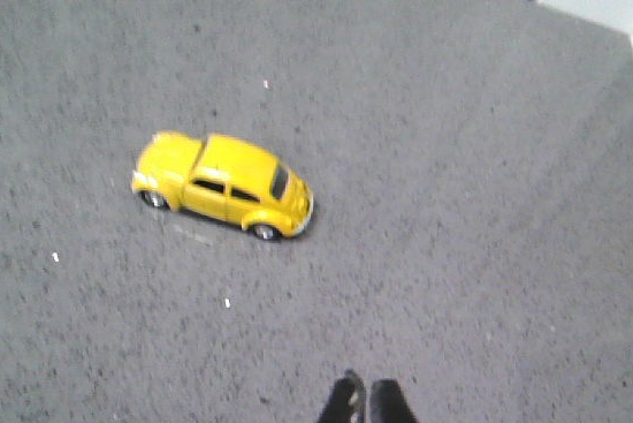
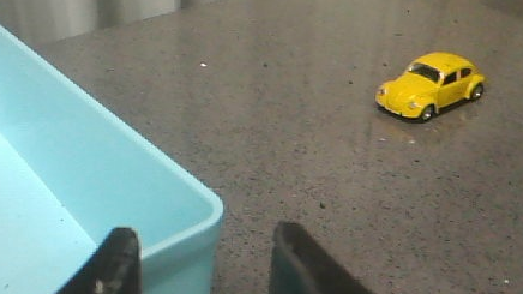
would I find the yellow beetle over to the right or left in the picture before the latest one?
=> left
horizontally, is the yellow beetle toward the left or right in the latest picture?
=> right
